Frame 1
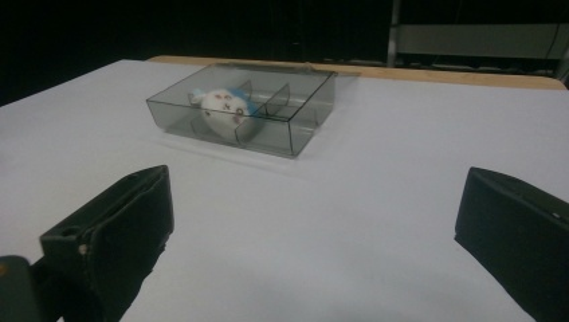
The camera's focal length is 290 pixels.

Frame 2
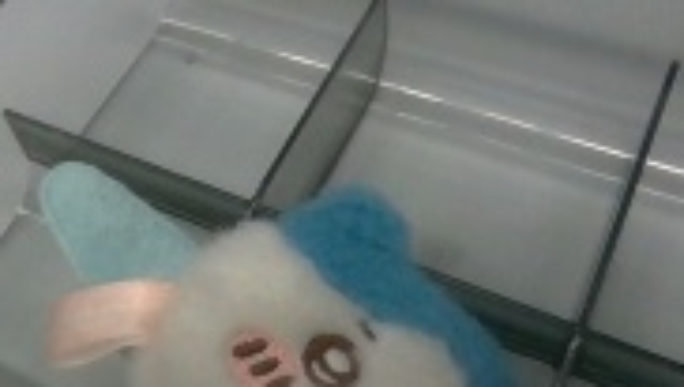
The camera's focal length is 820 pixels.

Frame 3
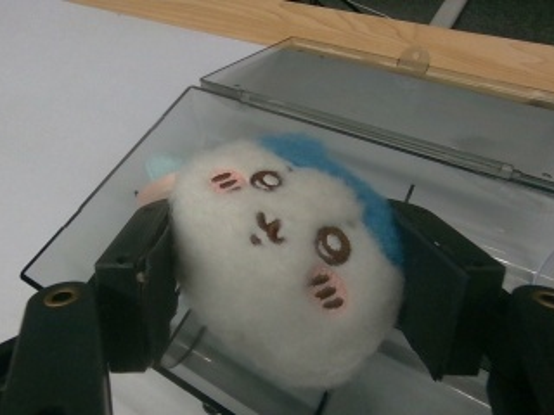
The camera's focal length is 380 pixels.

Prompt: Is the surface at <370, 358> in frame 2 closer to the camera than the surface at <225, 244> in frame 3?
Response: no

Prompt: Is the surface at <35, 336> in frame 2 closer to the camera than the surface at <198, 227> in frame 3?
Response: no

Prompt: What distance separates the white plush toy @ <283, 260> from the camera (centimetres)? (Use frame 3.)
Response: approximately 7.2 centimetres

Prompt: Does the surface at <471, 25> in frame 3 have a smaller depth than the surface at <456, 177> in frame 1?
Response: no

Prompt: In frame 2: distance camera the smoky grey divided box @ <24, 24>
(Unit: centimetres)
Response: approximately 16.1 centimetres

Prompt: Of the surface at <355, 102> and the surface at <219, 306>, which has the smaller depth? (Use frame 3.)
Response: the surface at <219, 306>

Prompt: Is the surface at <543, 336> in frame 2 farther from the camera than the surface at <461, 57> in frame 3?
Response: no

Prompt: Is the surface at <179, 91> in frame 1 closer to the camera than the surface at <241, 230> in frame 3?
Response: no

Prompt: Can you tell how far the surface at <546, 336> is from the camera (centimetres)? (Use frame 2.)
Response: approximately 13.8 centimetres

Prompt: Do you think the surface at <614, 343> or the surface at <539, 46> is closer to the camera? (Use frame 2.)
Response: the surface at <614, 343>

